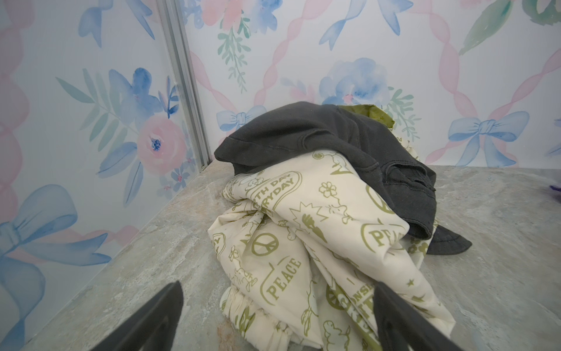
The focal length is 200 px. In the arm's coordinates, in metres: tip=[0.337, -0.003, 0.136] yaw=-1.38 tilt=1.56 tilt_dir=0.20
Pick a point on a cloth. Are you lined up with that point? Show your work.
Cloth: pixel (328, 261)
Spot straight below the gripper: below the image
Offset right in the image ≈ 0.043 m
Offset up in the image ≈ 0.058 m
Image right, in the arm's axes = (cos(yaw), sin(yaw)) = (cos(-1.38), sin(-1.38)) = (0.190, -0.982)
Image up, in the arm's axes = (-sin(yaw), cos(yaw)) = (0.982, 0.190)
Move = offset right × image right + offset up × image up = 0.043 × (0.190, -0.982) + 0.058 × (0.982, 0.190) = (0.065, -0.031) m
New position = tip + move = (0.337, -0.003) + (0.065, -0.031) = (0.402, -0.034) m
Length of the move = √(0.065² + (-0.031)²) = 0.072 m
Lined up (within 0.02 m)? 0.072 ≥ 0.02, so no
